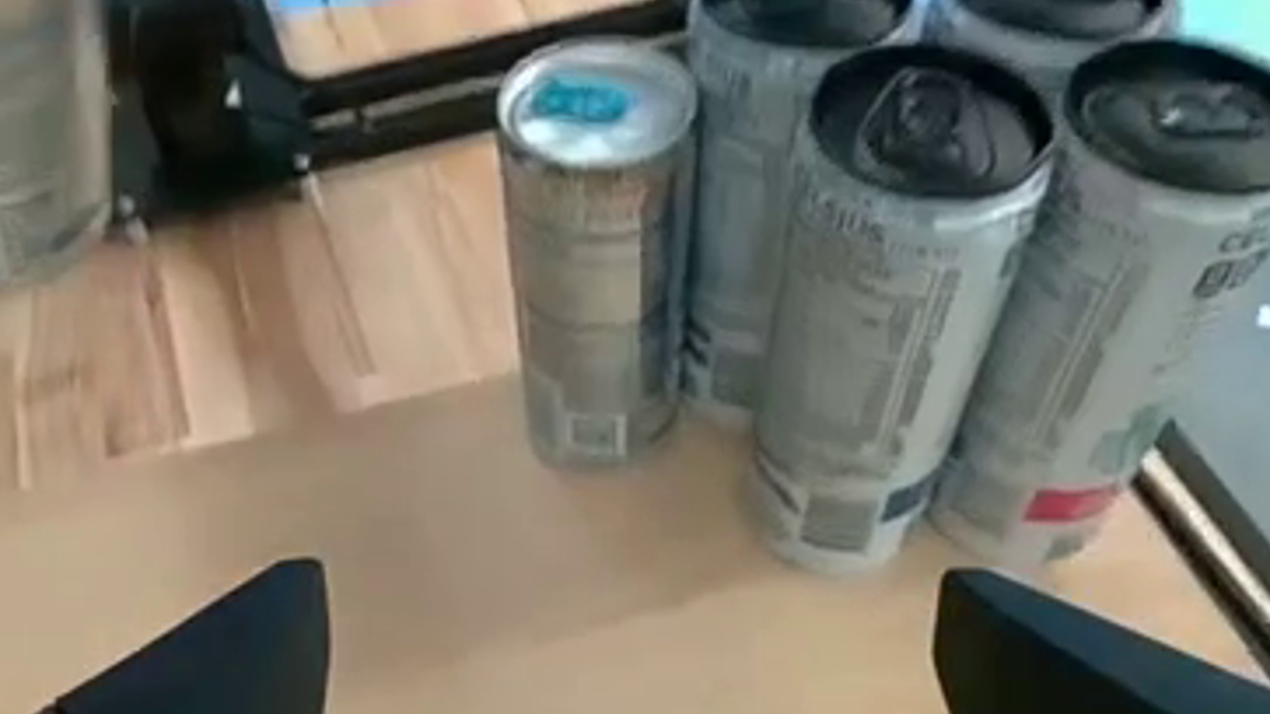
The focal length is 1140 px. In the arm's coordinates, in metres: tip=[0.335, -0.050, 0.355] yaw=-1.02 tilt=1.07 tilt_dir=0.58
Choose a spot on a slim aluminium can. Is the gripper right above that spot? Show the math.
Slim aluminium can: pixel (596, 99)
Spot straight below the gripper: below the image
Offset right in the image ≈ -0.005 m
Offset up in the image ≈ 0.197 m
Image right, in the arm's axes = (cos(yaw), sin(yaw)) = (cos(-1.02), sin(-1.02)) = (0.523, -0.852)
Image up, in the arm's axes = (-sin(yaw), cos(yaw)) = (0.852, 0.523)
Move = offset right × image right + offset up × image up = -0.005 × (0.523, -0.852) + 0.197 × (0.852, 0.523) = (0.165, 0.107) m
Target = tip + move = (0.335, -0.050) + (0.165, 0.107) = (0.500, 0.057) m
Distance to move = √(0.165² + 0.107²) = 0.197 m
Lined up (within 0.02 m)? 0.197 ≥ 0.02, so no
